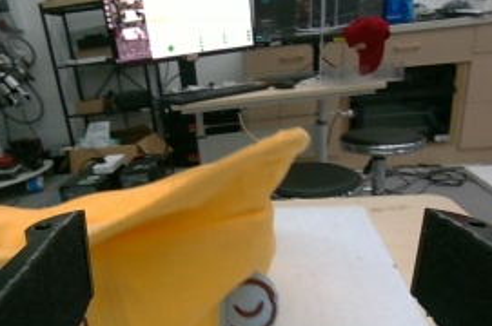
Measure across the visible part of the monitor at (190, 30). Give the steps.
True span ≈ 60.2 cm
Edge pixels: (109, 30), (251, 30)
Span in pixels = 251 - 109 = 142 px
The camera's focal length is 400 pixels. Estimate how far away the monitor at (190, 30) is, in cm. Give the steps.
Distance = focal length · true span / span in pixels = 400 · 60.2 / 142 = 169.6 cm
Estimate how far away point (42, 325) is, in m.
0.07
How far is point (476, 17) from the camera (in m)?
2.20
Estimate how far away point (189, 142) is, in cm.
286.6
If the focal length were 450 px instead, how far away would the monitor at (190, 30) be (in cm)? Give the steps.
Distance = focal length · true span / span in pixels = 450 · 60.2 / 142 = 190.8 cm
